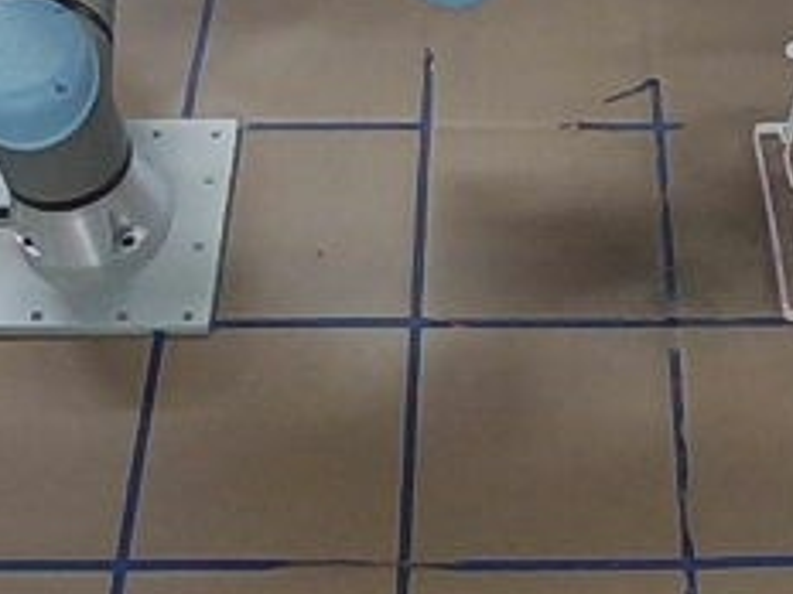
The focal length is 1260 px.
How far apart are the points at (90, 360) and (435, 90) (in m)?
0.448
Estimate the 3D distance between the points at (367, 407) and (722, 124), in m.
0.478
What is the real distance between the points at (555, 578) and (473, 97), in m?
0.536
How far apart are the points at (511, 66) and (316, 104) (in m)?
0.209
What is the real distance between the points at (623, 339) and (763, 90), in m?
0.338
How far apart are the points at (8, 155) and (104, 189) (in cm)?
8.7
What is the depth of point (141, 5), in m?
1.389
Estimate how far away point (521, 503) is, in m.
1.089
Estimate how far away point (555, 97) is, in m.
1.314
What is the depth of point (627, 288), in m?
1.195
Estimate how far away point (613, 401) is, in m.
1.139
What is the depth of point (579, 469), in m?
1.106
